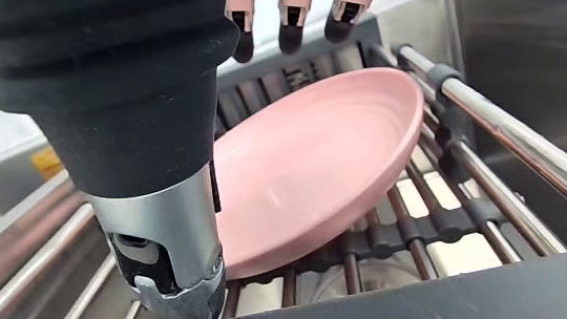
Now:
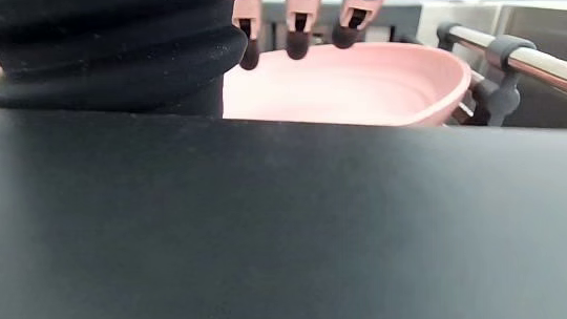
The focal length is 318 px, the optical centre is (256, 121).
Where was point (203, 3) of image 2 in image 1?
on the gripper
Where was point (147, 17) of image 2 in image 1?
on the gripper
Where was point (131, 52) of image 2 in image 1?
on the gripper
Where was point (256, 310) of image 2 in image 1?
out of view
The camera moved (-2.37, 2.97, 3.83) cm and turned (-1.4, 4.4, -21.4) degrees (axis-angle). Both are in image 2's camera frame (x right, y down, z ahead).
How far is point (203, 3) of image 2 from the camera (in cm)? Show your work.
Match in image 1: it moves with the camera, so can't triangulate
Depth by eye ≈ 5.2 cm
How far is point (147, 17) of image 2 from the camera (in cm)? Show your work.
Match in image 1: it moves with the camera, so can't triangulate
Depth by eye ≈ 4.8 cm
